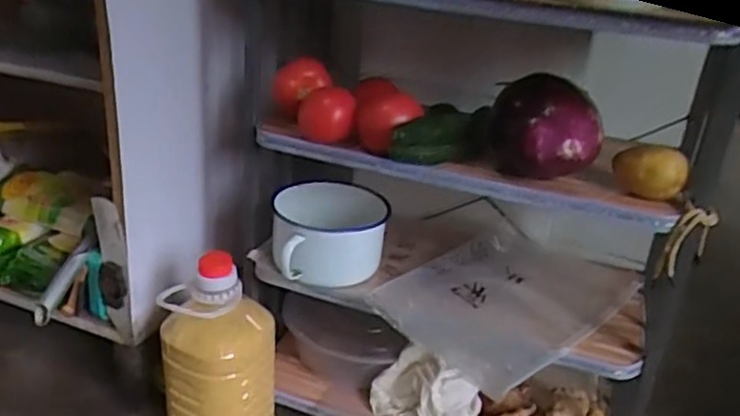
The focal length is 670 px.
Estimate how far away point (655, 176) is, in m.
0.617
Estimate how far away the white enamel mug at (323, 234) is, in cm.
80.9
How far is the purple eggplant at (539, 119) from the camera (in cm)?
67.0
